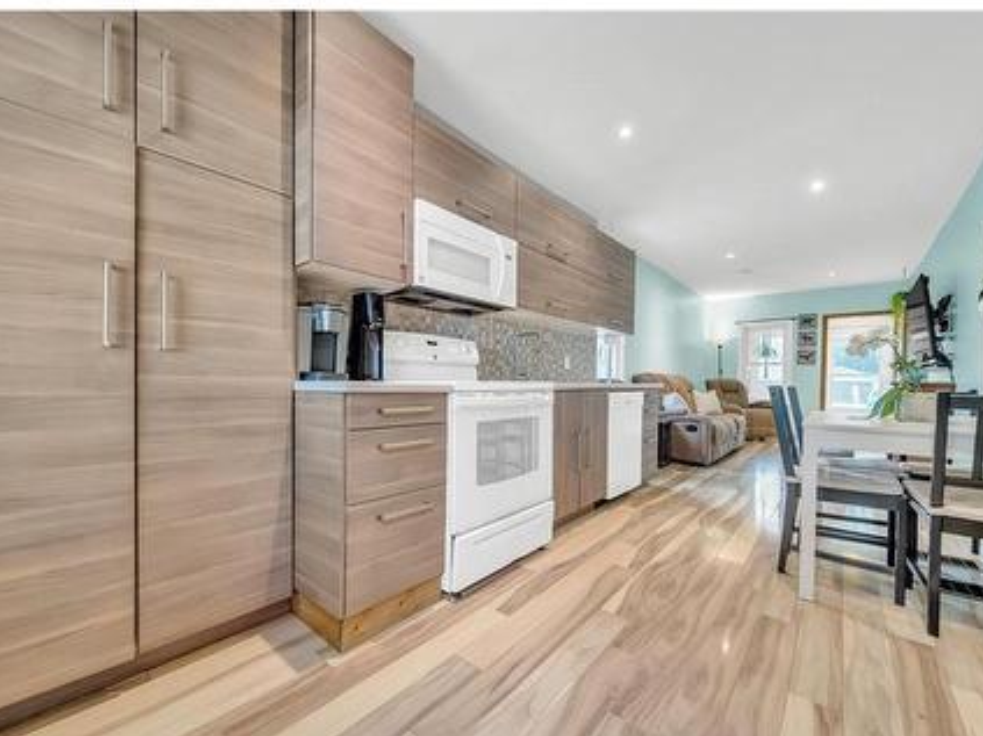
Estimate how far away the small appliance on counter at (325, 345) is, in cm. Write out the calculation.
Opposite edges: (322, 302), (322, 380)
True size ≈ 31.9 cm
Size in pixels = 380 - 302 = 78 px
Focal length ≈ 430 px
Distance = focal length · true size / size in pixels = 430 · 31.9 / 78 = 175.9 cm
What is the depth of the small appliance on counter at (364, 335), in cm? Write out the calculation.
Opposite edges: (368, 291), (364, 380)
True size ≈ 39.0 cm
Size in pixels = √((368 - 364)² + (380 - 291)²) = 89 px
Distance = focal length · true size / size in pixels = 430 · 39.0 / 89 = 188.4 cm
